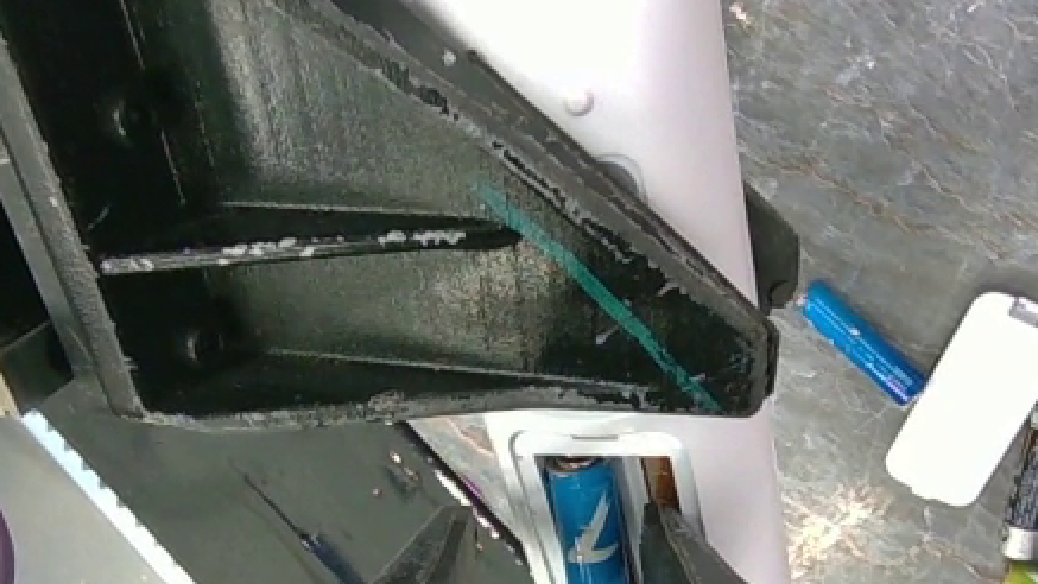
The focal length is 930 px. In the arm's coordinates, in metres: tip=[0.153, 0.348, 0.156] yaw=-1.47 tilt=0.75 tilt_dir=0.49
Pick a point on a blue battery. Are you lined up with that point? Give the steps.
Blue battery: at (583, 483)
Where the gripper would land if it went straight down: (556, 525)
Gap right in the picture ≈ 0.006 m
Gap up in the picture ≈ 0.008 m
Picture right, in the arm's axes = (cos(yaw), sin(yaw)) = (cos(-1.47), sin(-1.47)) = (0.101, -0.995)
Picture up, in the arm's axes = (-sin(yaw), cos(yaw)) = (0.995, 0.101)
Move = gap right · picture right + gap up · picture up = 0.006 · (0.101, -0.995) + 0.008 · (0.995, 0.101) = (0.009, -0.005) m
Target = tip + move = (0.153, 0.348) + (0.009, -0.005) = (0.162, 0.343) m
Length of the move = √(0.009² + (-0.005)²) = 0.010 m
Lined up (within 0.02 m)? 0.010 < 0.02, so yes
